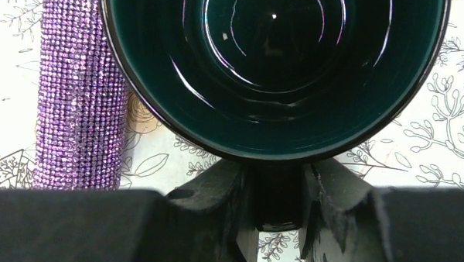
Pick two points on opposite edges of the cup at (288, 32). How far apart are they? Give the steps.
Real size ≈ 8.5 cm
Edges: (106, 32), (444, 32)
Size in pixels = 444 − 106 = 338 px
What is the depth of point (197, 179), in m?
0.09
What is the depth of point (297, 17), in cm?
13.2
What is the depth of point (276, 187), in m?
0.11
